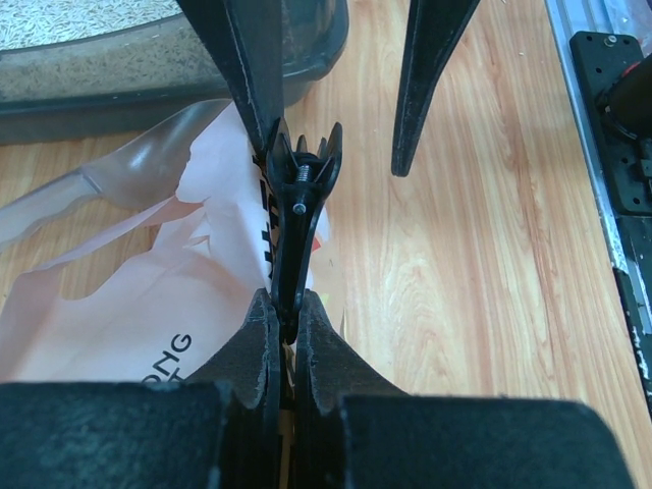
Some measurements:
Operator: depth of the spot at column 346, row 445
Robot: 1.3 in.
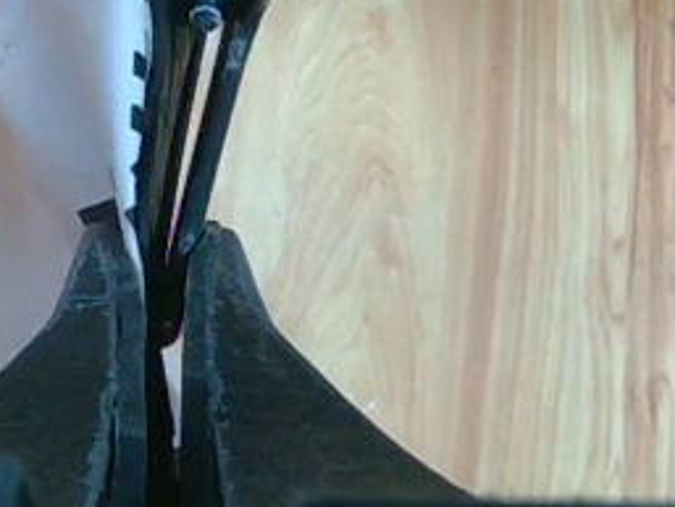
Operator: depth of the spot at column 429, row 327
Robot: 14.2 in.
